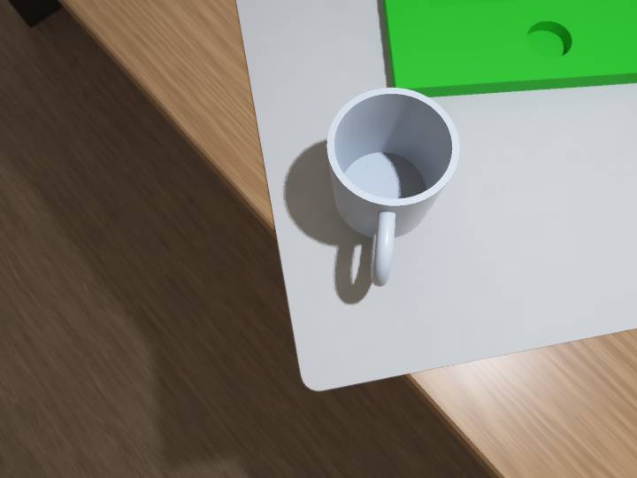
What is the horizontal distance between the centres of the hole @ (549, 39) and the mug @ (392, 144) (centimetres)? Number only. 16.6
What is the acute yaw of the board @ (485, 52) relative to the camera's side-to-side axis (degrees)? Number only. 3
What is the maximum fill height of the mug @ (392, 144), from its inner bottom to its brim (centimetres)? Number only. 6.5
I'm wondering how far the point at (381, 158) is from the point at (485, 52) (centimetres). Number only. 10.8
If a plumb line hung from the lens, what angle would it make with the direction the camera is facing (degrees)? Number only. 18
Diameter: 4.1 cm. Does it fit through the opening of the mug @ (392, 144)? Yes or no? Yes
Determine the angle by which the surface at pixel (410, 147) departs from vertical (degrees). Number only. 3
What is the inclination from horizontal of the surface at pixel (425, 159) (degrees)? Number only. 87
